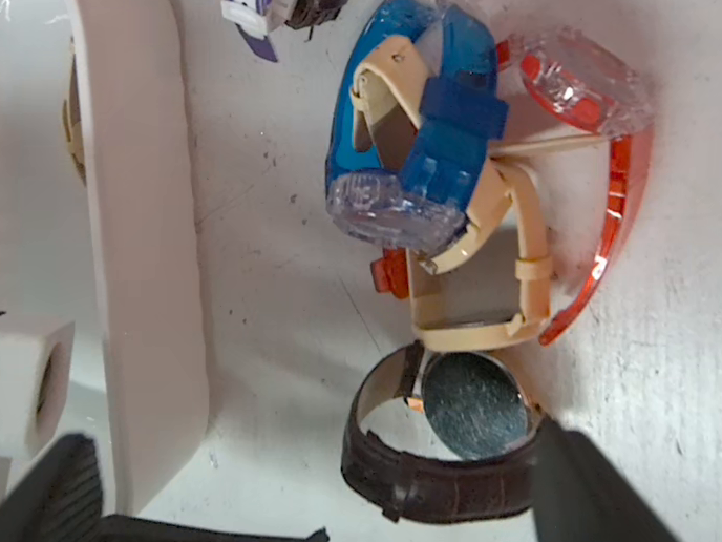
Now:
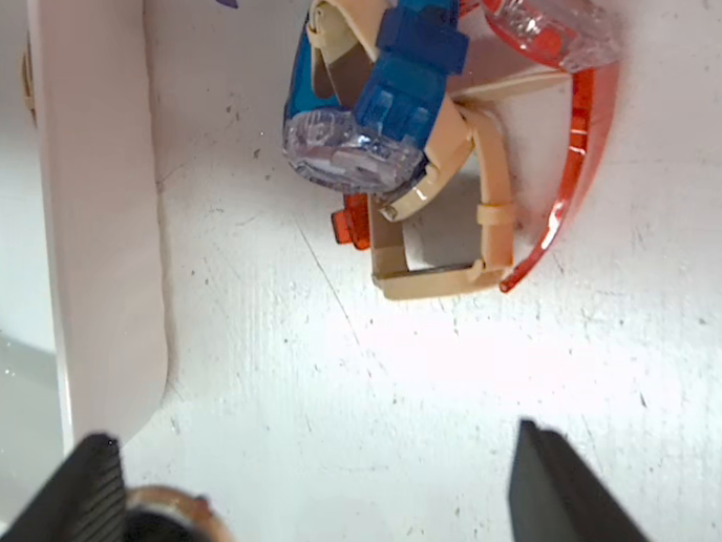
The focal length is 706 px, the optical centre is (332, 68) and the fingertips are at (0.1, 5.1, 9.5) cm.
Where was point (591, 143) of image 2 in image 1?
[628, 204]
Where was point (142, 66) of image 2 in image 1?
[181, 113]
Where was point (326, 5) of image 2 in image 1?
[370, 73]
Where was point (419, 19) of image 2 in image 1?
[459, 86]
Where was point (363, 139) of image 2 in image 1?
[408, 203]
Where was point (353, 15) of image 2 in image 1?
[395, 82]
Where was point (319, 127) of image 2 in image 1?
[365, 191]
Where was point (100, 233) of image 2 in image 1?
[142, 279]
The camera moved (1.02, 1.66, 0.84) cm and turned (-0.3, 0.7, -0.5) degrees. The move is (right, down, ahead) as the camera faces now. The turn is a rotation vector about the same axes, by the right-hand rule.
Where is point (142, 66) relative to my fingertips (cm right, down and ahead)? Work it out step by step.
Match in image 1: (181, 113)
Lens distortion: small, but non-square pixels can throw off triangulation
Depth by eye ≈ 29.5 cm
Right of the camera = (x - centre x) * depth / focal length = (142 - 332) * 29.5 / 706 = -7.9 cm
Down from the camera = (y - centre y) * depth / focal length = (66 - 68) * 29.5 / 706 = -0.1 cm
From the fingertips = (right, down, depth) - fingertips = (-7.9, -0.1, 29.5) - (0.1, 5.1, 9.5) = (-8.0, -5.2, 20.0) cm
Is that point where the fingertips would close? no
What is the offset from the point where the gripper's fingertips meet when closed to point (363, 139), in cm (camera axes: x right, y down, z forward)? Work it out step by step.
Match in image 1: (408, 203)
Lens distortion: small, but non-square pixels can throw off triangulation
Depth by eye ≈ 19.6 cm
Right of the camera ≈ 0.9 cm
Down from the camera ≈ 1.8 cm
From the fingertips = (right, down, depth) - fingertips = (0.9, 1.8, 19.6) - (0.1, 5.1, 9.5) = (0.8, -3.3, 10.1) cm
Is that point where the fingertips would close? no
